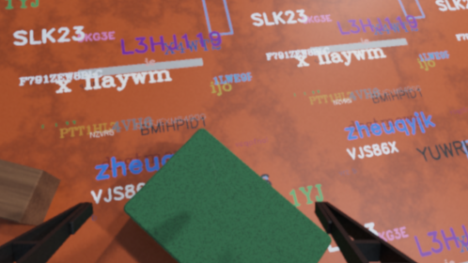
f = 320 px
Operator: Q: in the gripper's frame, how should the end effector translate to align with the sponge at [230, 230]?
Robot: 11mm to the right, 38mm down
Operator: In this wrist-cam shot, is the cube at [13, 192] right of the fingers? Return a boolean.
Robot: false
